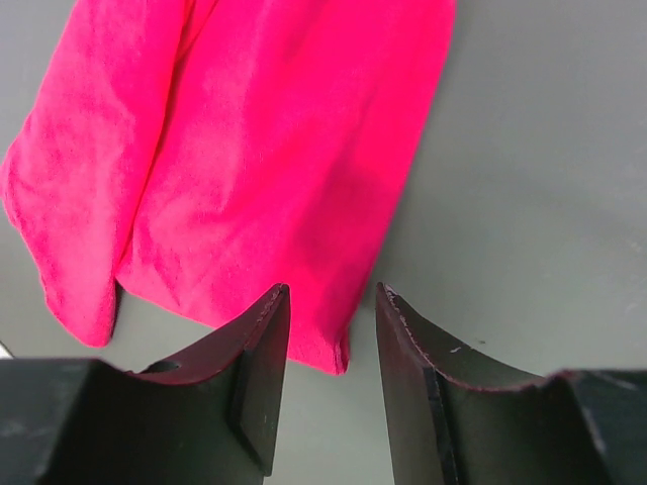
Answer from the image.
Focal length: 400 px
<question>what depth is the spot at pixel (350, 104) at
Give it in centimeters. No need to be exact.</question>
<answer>15 cm</answer>
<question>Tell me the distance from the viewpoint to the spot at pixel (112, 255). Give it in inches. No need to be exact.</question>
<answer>8 in</answer>
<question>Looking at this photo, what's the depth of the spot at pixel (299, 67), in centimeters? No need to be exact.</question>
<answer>15 cm</answer>
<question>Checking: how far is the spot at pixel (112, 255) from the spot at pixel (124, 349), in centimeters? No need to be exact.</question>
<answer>7 cm</answer>
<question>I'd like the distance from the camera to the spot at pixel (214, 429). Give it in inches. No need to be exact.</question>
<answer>2 in</answer>
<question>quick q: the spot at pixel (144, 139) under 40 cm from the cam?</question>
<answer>yes</answer>
